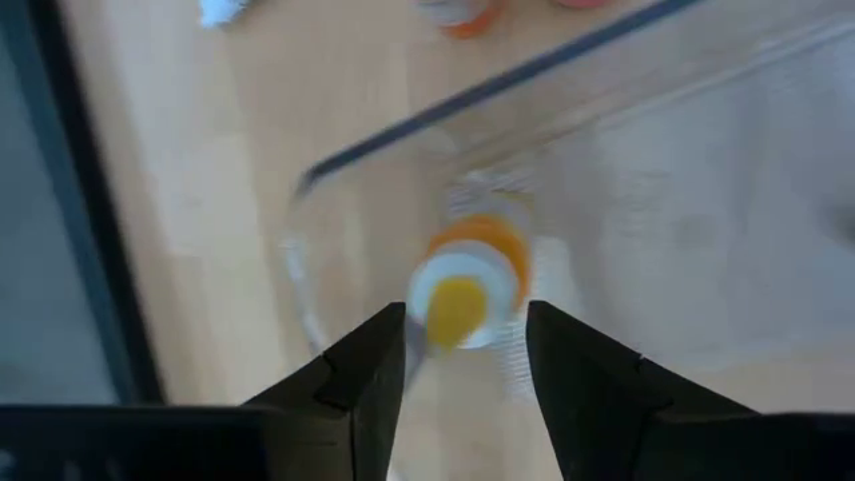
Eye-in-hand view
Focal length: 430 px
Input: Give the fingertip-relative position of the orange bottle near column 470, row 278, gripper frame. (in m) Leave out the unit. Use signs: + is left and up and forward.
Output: +0.000, +0.010, +0.004
